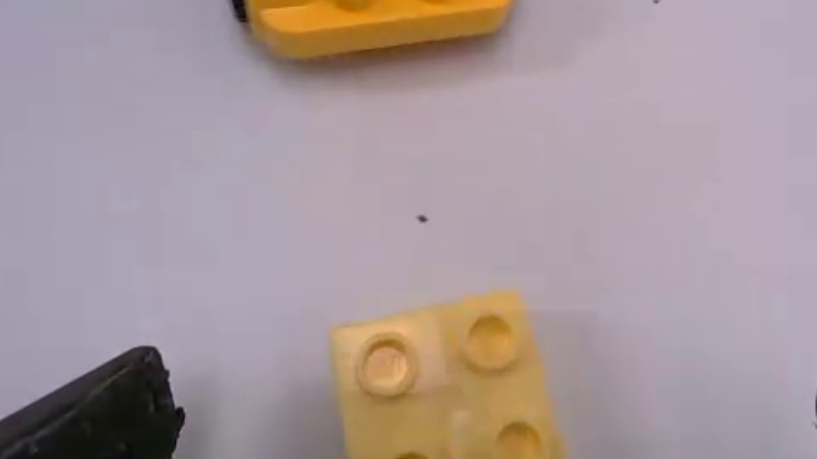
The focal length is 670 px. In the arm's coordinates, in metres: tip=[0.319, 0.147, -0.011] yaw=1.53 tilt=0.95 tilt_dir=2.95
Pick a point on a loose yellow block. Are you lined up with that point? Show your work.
Loose yellow block: at (458, 419)
Going straight down, the gripper lands at: (485, 389)
Gap right in the image ≈ -0.004 m
Gap up in the image ≈ -0.004 m
Image right, in the arm's axes = (cos(yaw), sin(yaw)) = (cos(1.53), sin(1.53)) = (0.041, 0.999)
Image up, in the arm's axes = (-sin(yaw), cos(yaw)) = (-0.999, 0.041)
Move = gap right × image right + gap up × image up = -0.004 × (0.041, 0.999) + (-0.004) × (-0.999, 0.041) = (0.004, -0.004) m
Target = tip + move = (0.319, 0.147) + (0.004, -0.004) = (0.323, 0.143) m
Length of the move = √(0.004² + (-0.004)²) = 0.006 m
Lined up (within 0.02 m)? 0.006 < 0.02, so yes
